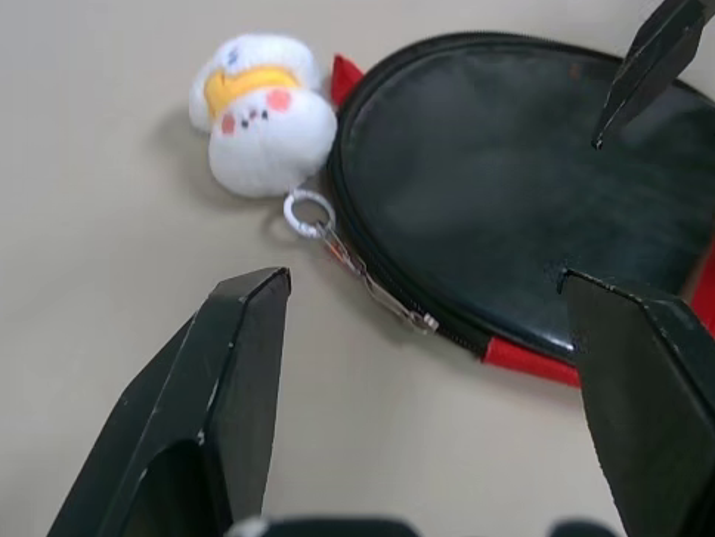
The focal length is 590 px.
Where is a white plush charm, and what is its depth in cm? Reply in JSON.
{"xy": [268, 120], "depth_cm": 19.8}
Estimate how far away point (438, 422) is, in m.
0.183
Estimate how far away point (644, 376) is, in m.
0.074
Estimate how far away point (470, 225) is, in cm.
21.2
